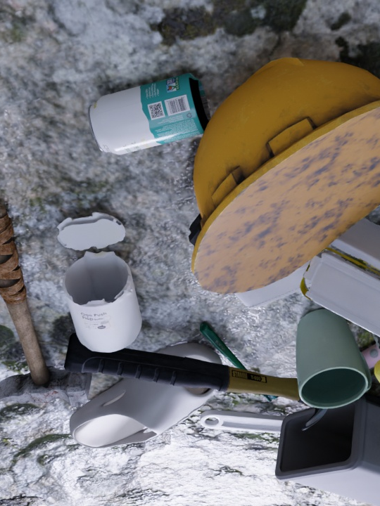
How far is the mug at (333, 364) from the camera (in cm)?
81.4
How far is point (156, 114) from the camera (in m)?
0.558
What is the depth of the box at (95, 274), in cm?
70.8
